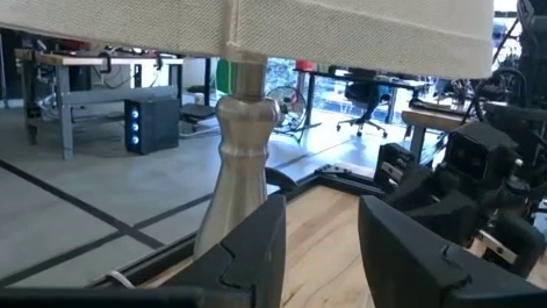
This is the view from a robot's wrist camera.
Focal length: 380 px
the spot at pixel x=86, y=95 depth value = 331 centimeters.
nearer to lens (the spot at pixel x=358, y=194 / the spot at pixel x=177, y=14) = The spot at pixel x=177, y=14.
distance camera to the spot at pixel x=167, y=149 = 377 centimeters.
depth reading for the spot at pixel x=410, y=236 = 8 centimeters.
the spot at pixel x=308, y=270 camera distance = 49 centimeters.
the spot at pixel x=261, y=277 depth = 6 centimeters.
